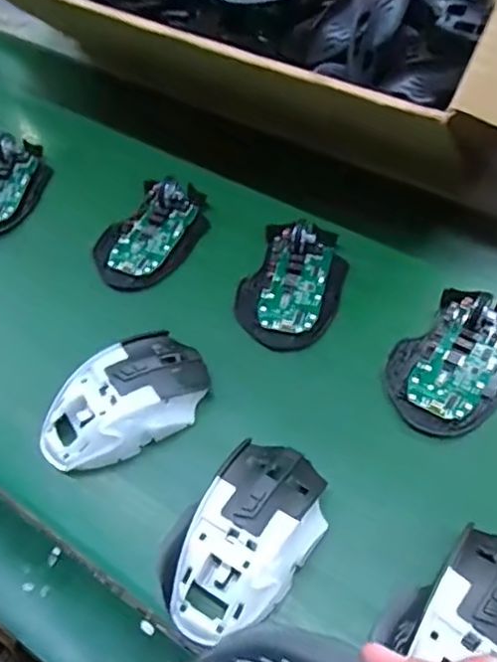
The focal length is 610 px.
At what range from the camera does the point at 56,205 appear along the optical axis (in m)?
0.548

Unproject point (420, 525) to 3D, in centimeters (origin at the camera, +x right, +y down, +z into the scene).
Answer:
(10.4, 11.7, 36.4)

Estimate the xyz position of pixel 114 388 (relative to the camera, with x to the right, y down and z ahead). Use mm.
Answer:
(-84, 36, 381)

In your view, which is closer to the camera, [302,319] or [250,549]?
[250,549]

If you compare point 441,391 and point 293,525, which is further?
point 441,391

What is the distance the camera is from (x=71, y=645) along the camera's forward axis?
327 mm

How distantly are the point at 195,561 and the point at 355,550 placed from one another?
9.6cm

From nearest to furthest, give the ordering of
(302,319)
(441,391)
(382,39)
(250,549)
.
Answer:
(250,549) < (441,391) < (302,319) < (382,39)

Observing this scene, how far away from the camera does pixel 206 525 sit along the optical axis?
0.330 m

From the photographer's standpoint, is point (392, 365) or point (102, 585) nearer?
point (102, 585)

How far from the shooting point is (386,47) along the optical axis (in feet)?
1.663

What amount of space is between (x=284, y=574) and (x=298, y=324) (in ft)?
0.582

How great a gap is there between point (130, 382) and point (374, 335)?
0.175m

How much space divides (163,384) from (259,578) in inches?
5.33

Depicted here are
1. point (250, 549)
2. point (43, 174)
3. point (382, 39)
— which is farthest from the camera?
point (43, 174)

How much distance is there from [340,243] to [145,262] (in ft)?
0.512

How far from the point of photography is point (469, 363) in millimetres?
411

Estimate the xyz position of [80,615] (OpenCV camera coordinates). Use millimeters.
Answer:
(-93, 157, 329)

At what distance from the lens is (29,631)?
1.080 ft

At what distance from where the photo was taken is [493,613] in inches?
11.63

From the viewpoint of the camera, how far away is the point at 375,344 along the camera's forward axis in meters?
0.433

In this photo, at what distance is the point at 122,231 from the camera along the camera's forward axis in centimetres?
50.4

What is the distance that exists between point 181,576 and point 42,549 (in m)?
0.091
